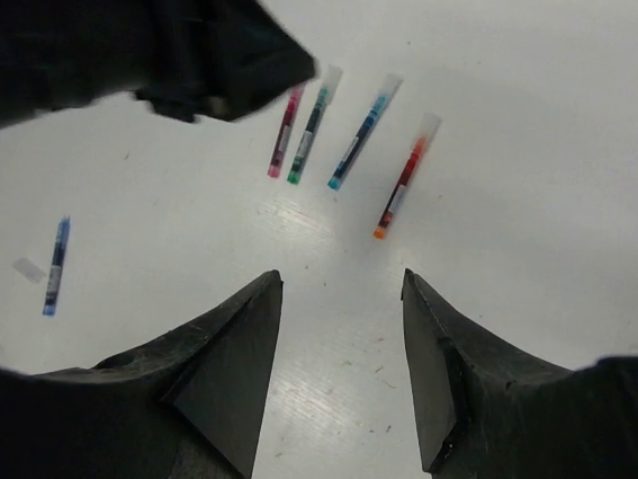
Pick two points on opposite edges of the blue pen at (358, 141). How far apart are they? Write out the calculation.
Real size ≈ 14.3 cm
Endpoints: (332, 188), (396, 76)
Apparent size = √((396 - 332)² + (188 - 76)²) = 129 px
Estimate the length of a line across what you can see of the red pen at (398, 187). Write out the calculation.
Real size ≈ 14.2 cm
Endpoints: (374, 237), (434, 115)
Apparent size = √((434 - 374)² + (237 - 115)²) = 136 px
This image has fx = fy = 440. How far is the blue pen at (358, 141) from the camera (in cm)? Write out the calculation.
Distance = focal length · real size / apparent size = 440 · 14.3 / 129 = 48.8 cm
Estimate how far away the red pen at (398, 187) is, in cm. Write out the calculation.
Distance = focal length · real size / apparent size = 440 · 14.2 / 136 = 45.9 cm
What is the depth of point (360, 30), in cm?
50.5
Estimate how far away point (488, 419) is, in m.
0.06
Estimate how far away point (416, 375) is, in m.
0.12
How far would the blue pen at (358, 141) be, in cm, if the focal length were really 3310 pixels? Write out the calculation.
Distance = focal length · real size / apparent size = 3310 · 14.3 / 129 = 366.9 cm
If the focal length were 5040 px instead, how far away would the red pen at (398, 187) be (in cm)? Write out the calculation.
Distance = focal length · real size / apparent size = 5040 · 14.2 / 136 = 526.2 cm
